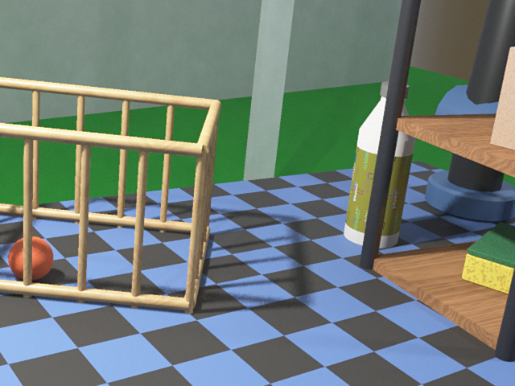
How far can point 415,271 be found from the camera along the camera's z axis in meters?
0.768

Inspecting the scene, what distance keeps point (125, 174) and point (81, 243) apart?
0.604ft

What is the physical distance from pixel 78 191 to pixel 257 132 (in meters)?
1.680

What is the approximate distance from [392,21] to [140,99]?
5.262m

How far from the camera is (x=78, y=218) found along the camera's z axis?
0.821 meters

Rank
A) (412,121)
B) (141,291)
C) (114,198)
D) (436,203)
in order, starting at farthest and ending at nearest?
(436,203) → (114,198) → (412,121) → (141,291)

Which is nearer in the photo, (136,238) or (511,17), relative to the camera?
(136,238)

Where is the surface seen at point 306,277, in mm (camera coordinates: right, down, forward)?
(49, 85, 753)

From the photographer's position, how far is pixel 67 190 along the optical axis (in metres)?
2.754

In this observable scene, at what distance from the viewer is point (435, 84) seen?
6096 mm

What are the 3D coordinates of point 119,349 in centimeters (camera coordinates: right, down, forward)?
(-10.8, 12.3, 58.9)

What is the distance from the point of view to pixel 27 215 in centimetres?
62.8

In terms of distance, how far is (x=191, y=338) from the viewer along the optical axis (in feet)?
2.023

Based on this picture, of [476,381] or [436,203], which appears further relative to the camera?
[436,203]

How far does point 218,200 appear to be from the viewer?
94.7cm

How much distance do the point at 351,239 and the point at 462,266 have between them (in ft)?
0.429

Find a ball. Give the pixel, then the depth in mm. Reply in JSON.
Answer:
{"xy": [38, 258], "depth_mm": 666}

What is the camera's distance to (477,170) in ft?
3.202
